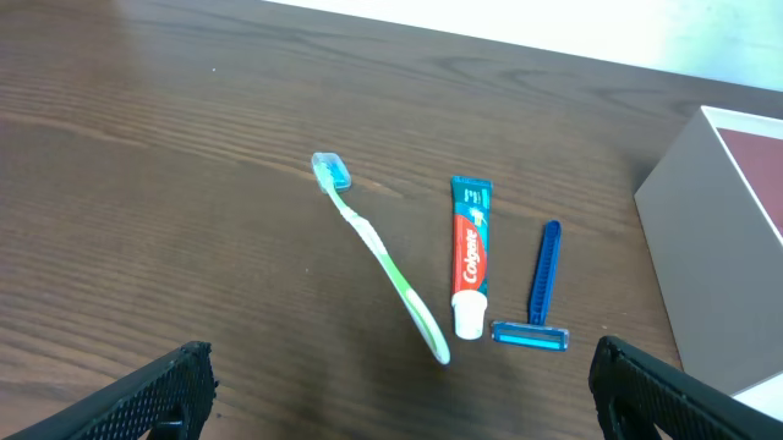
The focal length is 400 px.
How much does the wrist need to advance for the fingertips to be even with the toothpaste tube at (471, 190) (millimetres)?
Roughly 225 millimetres.
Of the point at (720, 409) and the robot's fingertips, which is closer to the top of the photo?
The robot's fingertips.
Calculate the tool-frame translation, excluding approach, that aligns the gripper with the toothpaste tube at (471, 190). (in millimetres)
Right by 62 millimetres, down by 46 millimetres.
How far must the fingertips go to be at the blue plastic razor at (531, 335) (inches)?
Roughly 6.8 inches.
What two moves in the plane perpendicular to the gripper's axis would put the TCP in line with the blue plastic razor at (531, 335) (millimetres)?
Right by 84 millimetres, down by 97 millimetres.
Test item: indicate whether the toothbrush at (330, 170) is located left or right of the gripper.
Left.
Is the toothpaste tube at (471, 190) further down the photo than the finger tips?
No.
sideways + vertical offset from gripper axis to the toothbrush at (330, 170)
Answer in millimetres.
Left by 50 millimetres, down by 32 millimetres.
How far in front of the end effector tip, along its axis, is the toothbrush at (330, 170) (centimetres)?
Roughly 23.2 centimetres.
